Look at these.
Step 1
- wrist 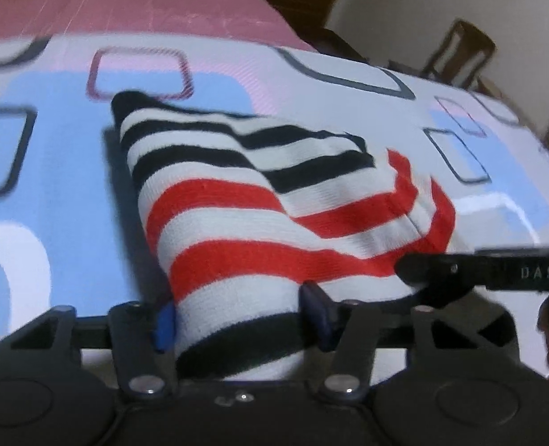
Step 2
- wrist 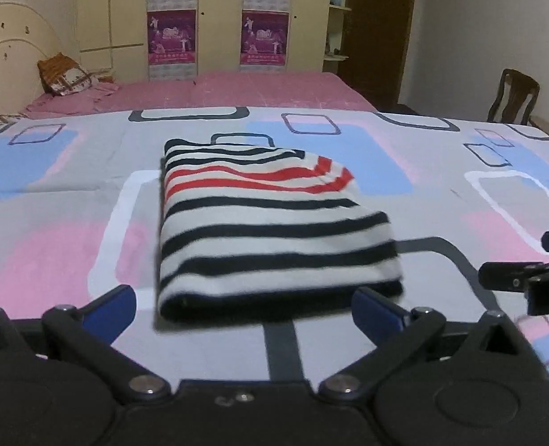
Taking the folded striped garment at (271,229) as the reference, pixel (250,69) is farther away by 223.6 cm.
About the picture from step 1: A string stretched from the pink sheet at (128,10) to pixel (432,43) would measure 218.7 cm.
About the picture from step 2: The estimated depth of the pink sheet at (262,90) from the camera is 165.3 cm.
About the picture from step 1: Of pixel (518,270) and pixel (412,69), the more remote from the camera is pixel (412,69).
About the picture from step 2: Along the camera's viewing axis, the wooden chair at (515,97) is 196.3 cm out.
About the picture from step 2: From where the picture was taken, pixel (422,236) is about 37.2 cm away.
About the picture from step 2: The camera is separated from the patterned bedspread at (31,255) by 27.3 cm.
